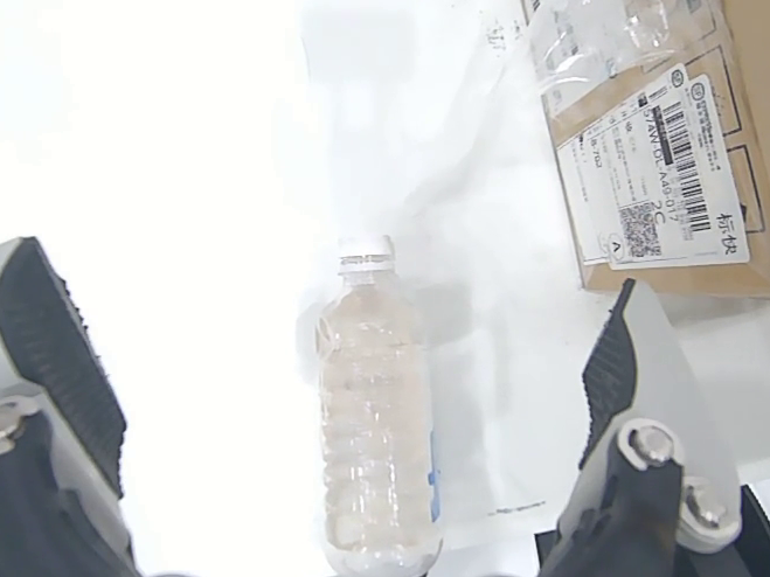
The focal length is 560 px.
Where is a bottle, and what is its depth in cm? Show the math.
Pixel: (373, 356)
Endpoints: (360, 240), (386, 576)
Span in pixels = sqrt((386 - 360)^2 + (576 - 240)^2) = 337 px
Real span: about 17.4 cm
Depth = focal length * real span / span in pixels = 560 * 17.4 / 337 = 28.9 cm
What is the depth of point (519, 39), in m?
0.36
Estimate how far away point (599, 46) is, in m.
0.27
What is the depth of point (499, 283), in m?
0.35
